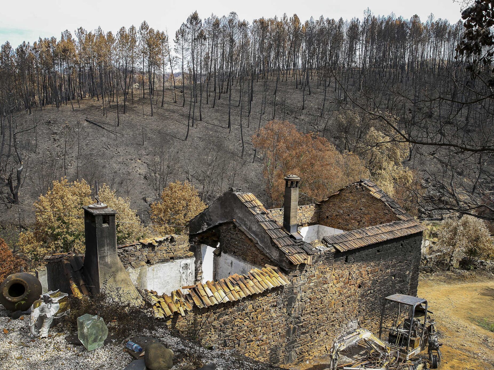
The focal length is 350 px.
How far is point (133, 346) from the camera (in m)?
5.58
